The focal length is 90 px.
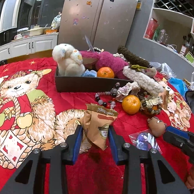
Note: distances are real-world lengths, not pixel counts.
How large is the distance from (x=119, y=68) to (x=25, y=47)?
162.0 centimetres

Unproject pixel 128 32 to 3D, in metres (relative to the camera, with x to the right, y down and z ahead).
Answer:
(0.433, -0.899, 0.998)

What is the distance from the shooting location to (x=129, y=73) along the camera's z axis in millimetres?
213

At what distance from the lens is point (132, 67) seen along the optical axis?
0.656 feet

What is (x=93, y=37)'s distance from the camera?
3.146 feet

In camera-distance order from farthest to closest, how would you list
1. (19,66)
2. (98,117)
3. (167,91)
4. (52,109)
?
(19,66)
(167,91)
(52,109)
(98,117)

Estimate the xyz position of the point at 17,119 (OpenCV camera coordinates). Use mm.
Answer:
(-139, 36, 111)

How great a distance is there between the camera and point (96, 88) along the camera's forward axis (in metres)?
0.200

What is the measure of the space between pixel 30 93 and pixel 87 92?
13.3cm

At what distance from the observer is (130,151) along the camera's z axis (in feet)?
0.215

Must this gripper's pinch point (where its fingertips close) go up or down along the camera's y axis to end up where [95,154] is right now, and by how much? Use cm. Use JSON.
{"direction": "down", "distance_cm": 3.6}

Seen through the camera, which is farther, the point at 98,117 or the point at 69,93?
the point at 69,93

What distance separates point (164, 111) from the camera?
0.213 m

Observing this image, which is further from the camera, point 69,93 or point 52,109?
point 69,93

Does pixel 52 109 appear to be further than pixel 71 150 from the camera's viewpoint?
Yes

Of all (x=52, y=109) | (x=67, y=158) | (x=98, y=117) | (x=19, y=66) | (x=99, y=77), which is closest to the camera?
(x=67, y=158)

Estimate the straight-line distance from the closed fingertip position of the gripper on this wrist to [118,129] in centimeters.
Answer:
4.8

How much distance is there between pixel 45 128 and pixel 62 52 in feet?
0.437

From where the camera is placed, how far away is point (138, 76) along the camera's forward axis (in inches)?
7.50

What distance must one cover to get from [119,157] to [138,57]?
0.277 metres

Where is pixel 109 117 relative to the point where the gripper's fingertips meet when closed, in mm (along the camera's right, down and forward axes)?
(19, -18, -18)

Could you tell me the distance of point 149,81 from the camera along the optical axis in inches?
6.81

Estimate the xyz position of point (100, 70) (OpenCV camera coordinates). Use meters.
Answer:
(0.008, -0.059, 0.197)

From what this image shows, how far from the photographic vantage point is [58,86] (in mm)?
176

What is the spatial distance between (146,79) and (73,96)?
162 mm

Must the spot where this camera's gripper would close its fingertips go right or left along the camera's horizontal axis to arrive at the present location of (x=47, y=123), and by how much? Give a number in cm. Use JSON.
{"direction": "left", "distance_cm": 7.5}

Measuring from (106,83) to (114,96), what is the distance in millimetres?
34
